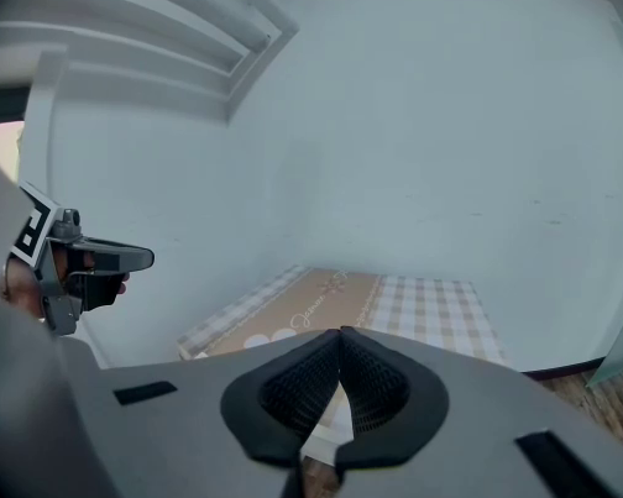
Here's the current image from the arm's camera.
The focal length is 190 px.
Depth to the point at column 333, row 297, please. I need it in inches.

Roughly 23 in from the viewpoint.

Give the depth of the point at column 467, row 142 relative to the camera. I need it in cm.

That's 47 cm.

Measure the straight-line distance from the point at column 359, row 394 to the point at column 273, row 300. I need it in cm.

Around 54 cm.

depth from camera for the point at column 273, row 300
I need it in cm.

Maybe 61 cm.

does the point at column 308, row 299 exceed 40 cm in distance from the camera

yes

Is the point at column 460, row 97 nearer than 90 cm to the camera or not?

yes

